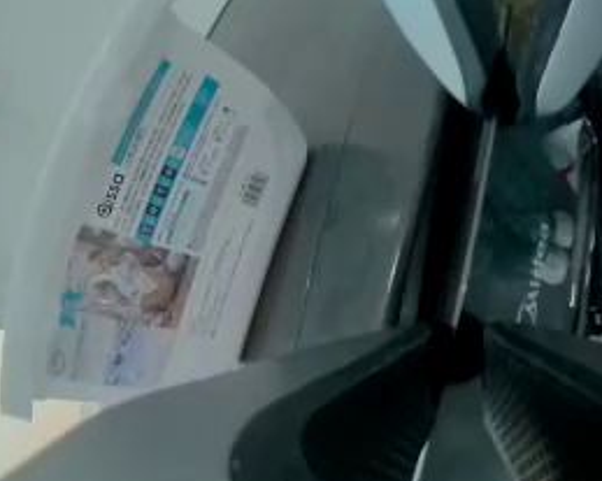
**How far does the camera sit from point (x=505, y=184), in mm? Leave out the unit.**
114

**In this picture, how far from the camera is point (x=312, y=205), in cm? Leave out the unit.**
16.6

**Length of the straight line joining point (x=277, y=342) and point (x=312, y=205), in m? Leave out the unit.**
0.062

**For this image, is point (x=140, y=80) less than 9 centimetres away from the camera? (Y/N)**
N

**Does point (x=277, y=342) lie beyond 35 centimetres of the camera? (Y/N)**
N

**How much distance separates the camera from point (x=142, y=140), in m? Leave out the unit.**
0.130

